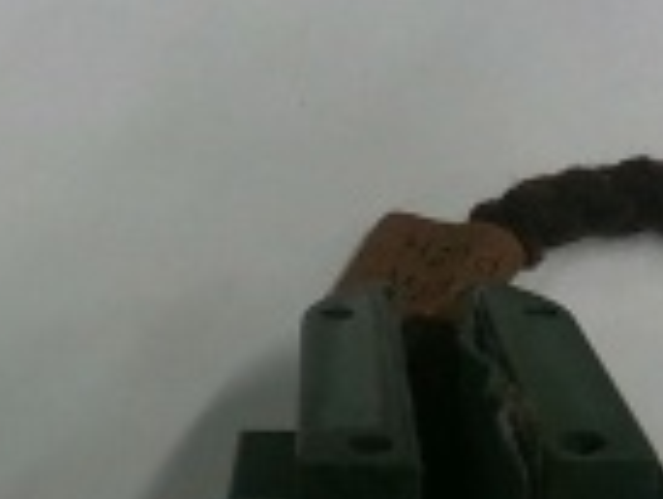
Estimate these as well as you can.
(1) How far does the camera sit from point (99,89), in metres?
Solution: 0.134 metres
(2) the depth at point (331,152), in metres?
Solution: 0.130 metres
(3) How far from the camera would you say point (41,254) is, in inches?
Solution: 4.8 inches
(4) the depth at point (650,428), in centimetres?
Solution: 11.4 centimetres
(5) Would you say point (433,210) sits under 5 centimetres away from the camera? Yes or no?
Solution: No
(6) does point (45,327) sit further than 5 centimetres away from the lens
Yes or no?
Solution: Yes
